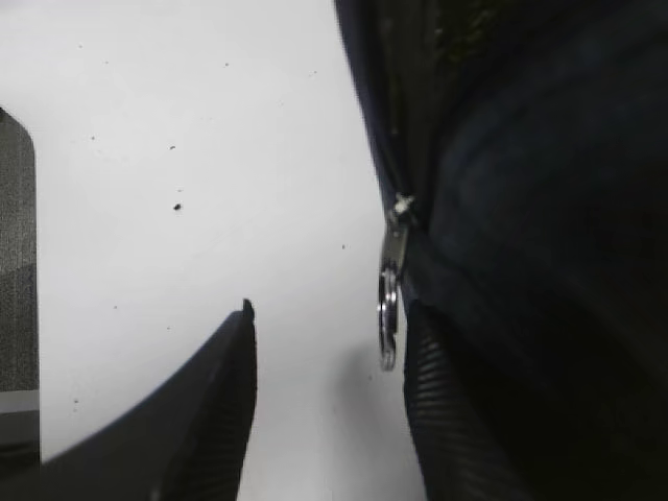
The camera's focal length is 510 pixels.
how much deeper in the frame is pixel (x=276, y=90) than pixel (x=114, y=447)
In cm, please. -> 18.1 centimetres more distance.
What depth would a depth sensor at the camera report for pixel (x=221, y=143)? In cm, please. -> Around 23.9 centimetres.
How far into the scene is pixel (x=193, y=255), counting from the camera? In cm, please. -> Close to 21.5 centimetres.
